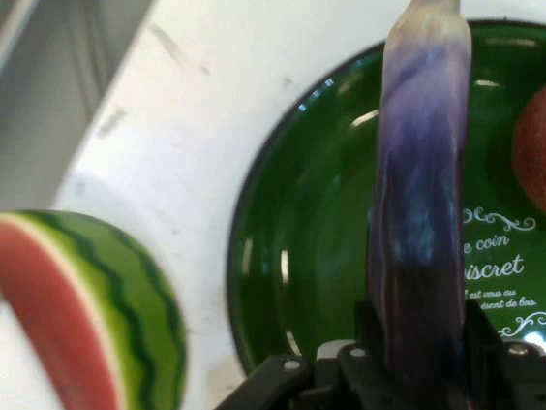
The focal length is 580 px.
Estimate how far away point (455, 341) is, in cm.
15.9
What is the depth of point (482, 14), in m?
0.30
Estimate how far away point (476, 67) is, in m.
0.28
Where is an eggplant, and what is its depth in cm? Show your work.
Position in the image: (416, 276)
Opposite edges: (372, 212), (461, 211)
Apparent size = sqrt((461 - 372)^2 + (212 - 211)^2) = 89 px
Physical size: about 2.5 cm
Depth = focal length * physical size / apparent size = 580 * 2.5 / 89 = 16.3 cm
